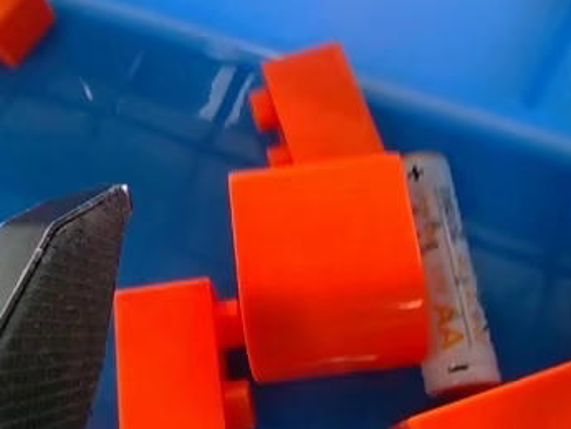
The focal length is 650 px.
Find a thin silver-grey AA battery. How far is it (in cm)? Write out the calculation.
Location: (451, 270)
Edges: (417, 153), (464, 389)
Span in the image = sqrt((464 - 417)^2 + (389 - 153)^2) = 241 px
Real span ≈ 5.0 cm
Distance from the camera = focal length * real span / span in the image = 650 * 5.0 / 241 = 13.5 cm
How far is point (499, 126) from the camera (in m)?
0.156
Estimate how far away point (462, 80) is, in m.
0.151
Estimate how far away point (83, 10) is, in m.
0.184
